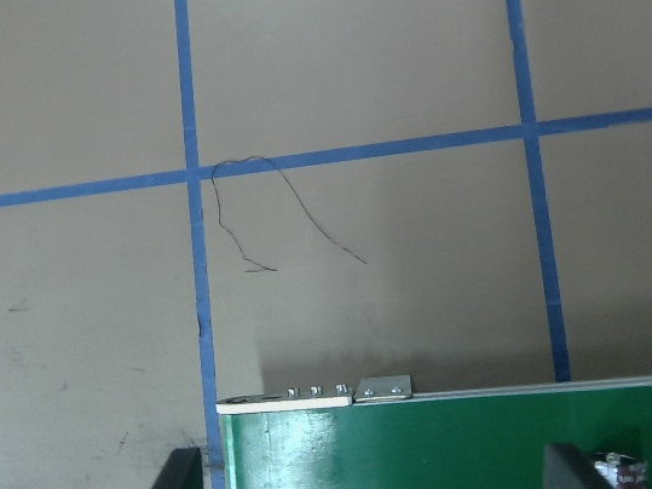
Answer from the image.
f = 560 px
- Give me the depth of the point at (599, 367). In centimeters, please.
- ~36.5cm.
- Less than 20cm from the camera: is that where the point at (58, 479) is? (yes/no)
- No.
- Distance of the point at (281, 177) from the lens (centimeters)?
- ~40.6cm.
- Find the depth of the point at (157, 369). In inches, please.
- ~16.1in.
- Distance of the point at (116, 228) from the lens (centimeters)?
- ~42.1cm.
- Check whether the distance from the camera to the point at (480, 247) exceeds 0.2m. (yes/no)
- Yes.
